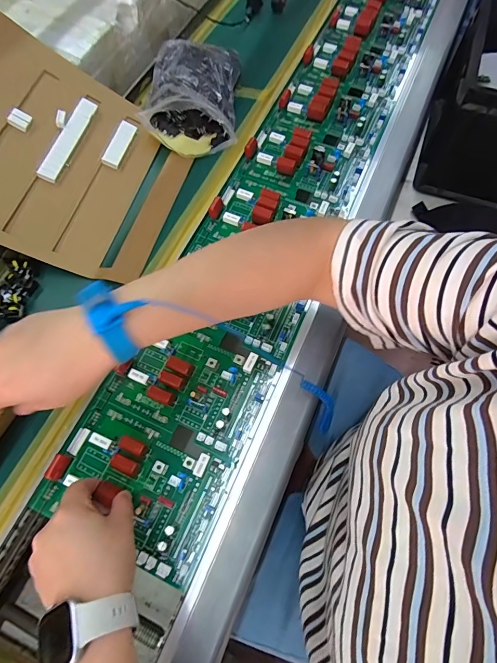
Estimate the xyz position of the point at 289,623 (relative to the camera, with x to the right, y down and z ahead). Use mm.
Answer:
(49, 351, 445)

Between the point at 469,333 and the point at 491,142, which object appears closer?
the point at 469,333

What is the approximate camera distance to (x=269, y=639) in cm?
45.0

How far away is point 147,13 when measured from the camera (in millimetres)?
619

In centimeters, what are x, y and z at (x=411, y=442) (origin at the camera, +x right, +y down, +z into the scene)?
(11.4, 7.8, 25.8)

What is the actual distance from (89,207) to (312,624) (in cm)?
52.5

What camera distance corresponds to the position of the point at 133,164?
20.27 inches

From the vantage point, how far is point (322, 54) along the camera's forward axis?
0.628 m

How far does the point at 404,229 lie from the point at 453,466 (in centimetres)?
18.0

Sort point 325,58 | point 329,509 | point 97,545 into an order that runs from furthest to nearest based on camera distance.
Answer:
point 325,58
point 329,509
point 97,545

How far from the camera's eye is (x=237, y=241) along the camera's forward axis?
31.4 centimetres

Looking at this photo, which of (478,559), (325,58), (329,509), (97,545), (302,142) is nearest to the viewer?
(478,559)

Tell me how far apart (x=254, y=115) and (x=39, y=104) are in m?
0.295

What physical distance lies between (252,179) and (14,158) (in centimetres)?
31.0

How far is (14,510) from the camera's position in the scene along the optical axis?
1.185 feet

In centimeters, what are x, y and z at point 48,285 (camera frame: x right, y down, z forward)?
(-25.5, -5.9, 47.1)

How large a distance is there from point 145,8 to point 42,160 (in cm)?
34.8

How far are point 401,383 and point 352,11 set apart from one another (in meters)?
0.730

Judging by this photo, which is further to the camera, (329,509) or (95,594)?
(329,509)

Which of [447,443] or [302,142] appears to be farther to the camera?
[302,142]

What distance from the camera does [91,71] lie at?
1.798 ft

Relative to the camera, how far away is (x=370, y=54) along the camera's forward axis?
0.614 m

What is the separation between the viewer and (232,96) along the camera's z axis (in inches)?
21.21
